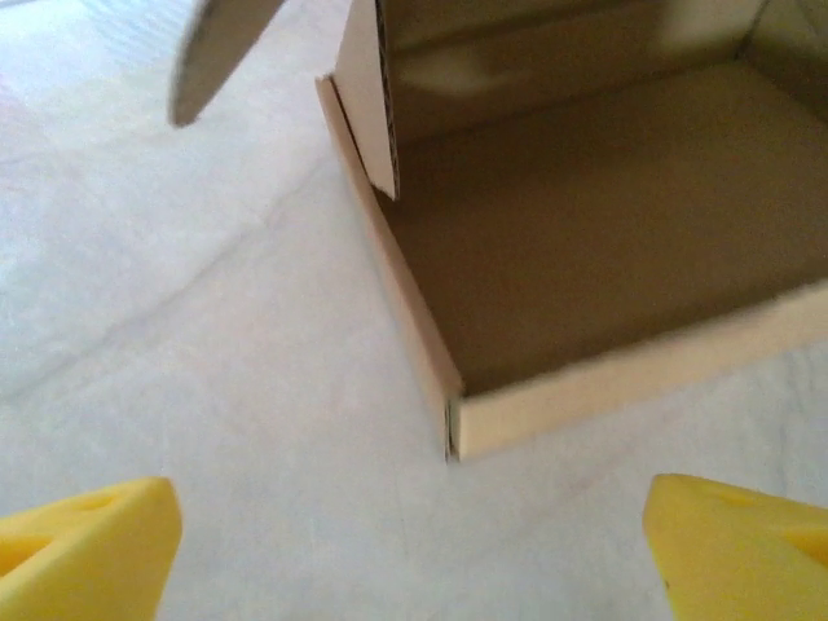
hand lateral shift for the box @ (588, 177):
Right: 7.1 cm.
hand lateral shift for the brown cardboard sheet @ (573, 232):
Right: 6.1 cm.
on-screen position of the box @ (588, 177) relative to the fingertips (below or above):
Above.
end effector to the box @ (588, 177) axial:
13.5 cm.
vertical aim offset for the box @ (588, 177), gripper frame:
Up: 3.2 cm.
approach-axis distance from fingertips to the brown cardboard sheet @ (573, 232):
11.3 cm.
